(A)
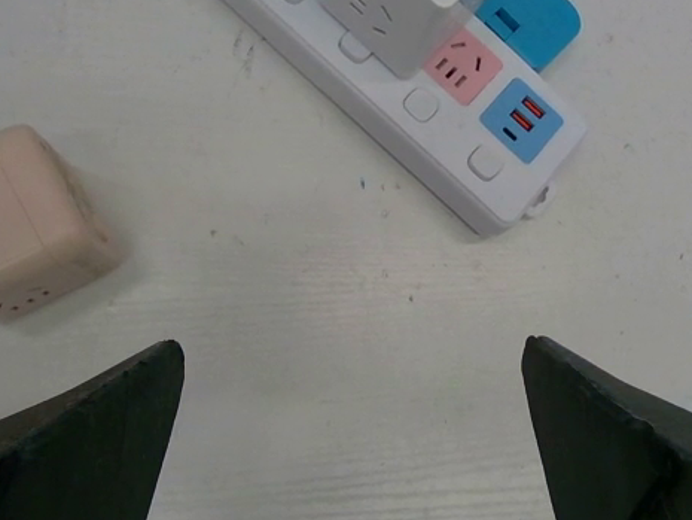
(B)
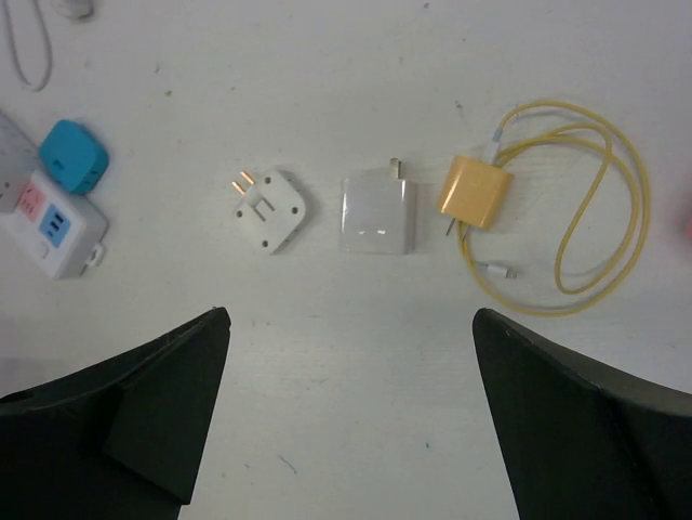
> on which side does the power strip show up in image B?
Left
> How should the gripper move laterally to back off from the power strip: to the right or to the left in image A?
Left
